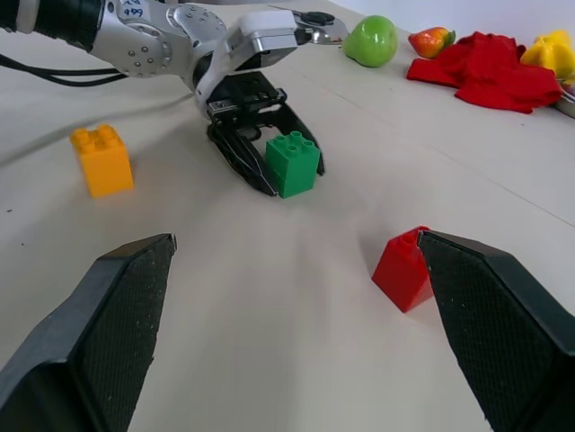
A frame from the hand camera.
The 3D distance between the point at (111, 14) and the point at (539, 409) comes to 0.337 m.
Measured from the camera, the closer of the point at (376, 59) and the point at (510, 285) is the point at (510, 285).
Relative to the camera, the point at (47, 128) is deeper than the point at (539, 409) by 0.272 m.
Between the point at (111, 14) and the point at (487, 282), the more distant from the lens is the point at (111, 14).
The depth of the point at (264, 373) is 0.184 m.
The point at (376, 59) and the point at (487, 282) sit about 0.546 m from each other.
